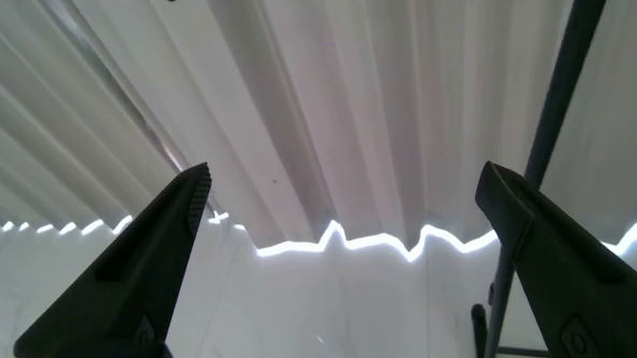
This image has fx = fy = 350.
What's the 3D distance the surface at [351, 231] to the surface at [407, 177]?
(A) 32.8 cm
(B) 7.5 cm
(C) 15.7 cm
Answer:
(A) 32.8 cm
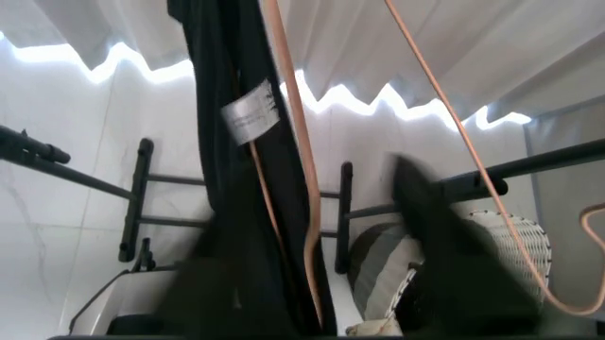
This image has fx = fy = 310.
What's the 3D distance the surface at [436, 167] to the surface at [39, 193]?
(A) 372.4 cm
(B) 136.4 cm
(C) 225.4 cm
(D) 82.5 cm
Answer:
(B) 136.4 cm
